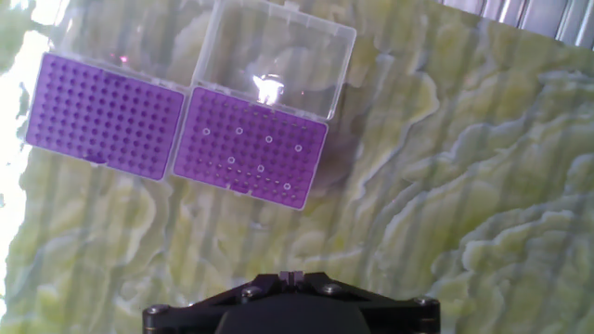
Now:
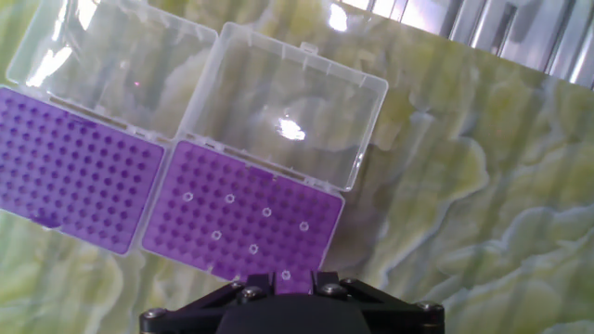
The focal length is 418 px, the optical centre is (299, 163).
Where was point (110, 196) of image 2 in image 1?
[144, 135]
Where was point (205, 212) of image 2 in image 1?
[221, 143]
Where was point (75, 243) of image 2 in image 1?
[113, 180]
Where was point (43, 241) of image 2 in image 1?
[85, 181]
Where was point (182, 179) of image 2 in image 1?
[200, 118]
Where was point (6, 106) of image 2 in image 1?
[52, 68]
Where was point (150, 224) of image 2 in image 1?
[179, 155]
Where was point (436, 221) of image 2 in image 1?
[400, 140]
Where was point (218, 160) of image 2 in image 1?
[227, 102]
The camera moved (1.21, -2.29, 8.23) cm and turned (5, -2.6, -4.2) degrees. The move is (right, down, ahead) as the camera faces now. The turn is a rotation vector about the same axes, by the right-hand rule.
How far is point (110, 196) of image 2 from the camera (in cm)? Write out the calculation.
Match in image 1: (144, 135)
Lens distortion: small
Without the rotation = (144, 135) rotated by (-5, 2.6, 4.2) degrees = (167, 161)
Parallax in x = 167 - 110 = 57 px
Pixels from centre = 167 - 299 = -132 px
Depth = (focal length * move right - pixels from centre * move ahead) / parallax = (418 * 1.21 - (-132) * 8.23) / 57 = (505.78 - (-1086.36)) / 57 = 1592.14 / 57 = 27.9 cm
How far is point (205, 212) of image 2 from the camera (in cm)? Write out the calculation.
Match in image 1: (221, 143)
Lens distortion: small
Without the rotation = (221, 143) rotated by (-5, 2.6, 4.2) degrees = (241, 175)
Parallax in y = 175 - 212 = -37 px
Pixels from centre = 175 - 163 = 12 px
Depth = (focal length * move down - pixels from centre * move ahead) / parallax = (418 * (-2.29) - 12 * 8.23) / (-37) = (-957.22 - 98.76) / (-37) = -1055.98 / (-37) = 28.5 cm
